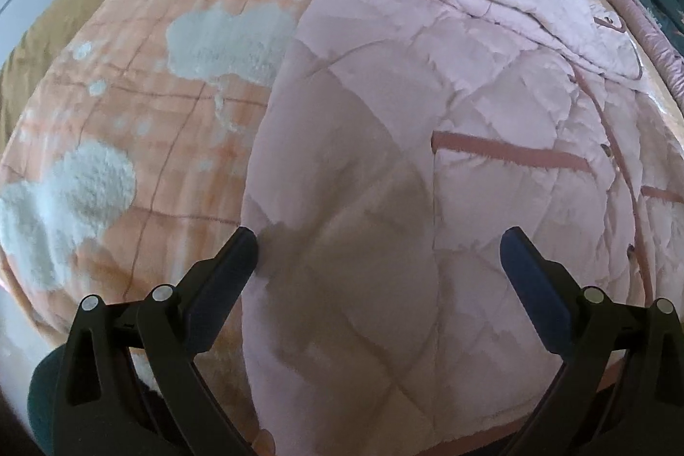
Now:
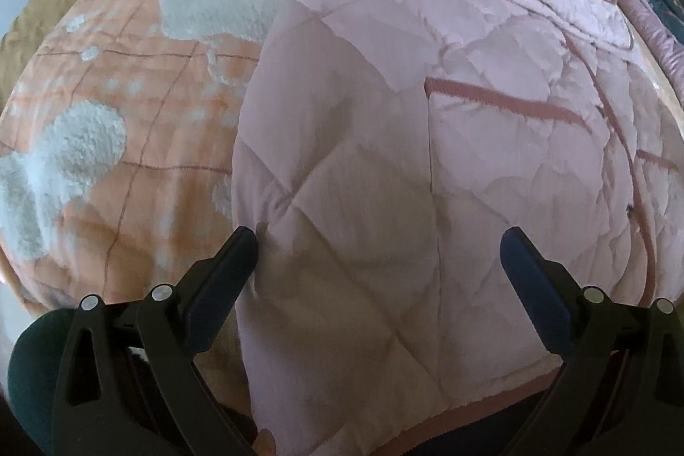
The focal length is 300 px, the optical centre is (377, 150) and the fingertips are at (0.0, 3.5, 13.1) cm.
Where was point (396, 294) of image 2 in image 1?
[397, 348]
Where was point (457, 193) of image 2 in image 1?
[459, 250]
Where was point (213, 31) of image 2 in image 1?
[220, 71]
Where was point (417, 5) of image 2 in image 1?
[426, 47]
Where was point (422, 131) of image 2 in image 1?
[427, 190]
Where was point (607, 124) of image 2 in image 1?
[613, 164]
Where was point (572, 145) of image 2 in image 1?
[575, 194]
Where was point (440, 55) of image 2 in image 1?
[448, 105]
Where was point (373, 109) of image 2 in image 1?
[379, 171]
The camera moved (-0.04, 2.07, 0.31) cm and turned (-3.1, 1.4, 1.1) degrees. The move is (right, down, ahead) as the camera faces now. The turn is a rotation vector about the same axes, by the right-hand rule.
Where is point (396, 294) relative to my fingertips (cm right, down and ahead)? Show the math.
Same point in image 1: (397, 348)
Lens distortion: too large to triangulate
Depth: about 10.5 cm
Right of the camera: about 0.7 cm
Down from the camera: about 5.5 cm
From the fingertips = (right, down, depth) - fingertips = (0.7, 5.5, 10.5) - (0.0, 3.5, 13.1) = (0.7, 2.0, -2.6) cm
Is that point where the fingertips would close? maybe
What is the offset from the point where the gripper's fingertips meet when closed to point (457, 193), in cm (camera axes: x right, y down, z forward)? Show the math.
Same point in image 1: (459, 250)
Lens distortion: too large to triangulate
Depth: about 13.7 cm
Right of the camera: about 3.8 cm
Down from the camera: about 2.1 cm
From the fingertips = (right, down, depth) - fingertips = (3.8, 2.1, 13.7) - (0.0, 3.5, 13.1) = (3.8, -1.4, 0.6) cm
Is that point where the fingertips would close? maybe
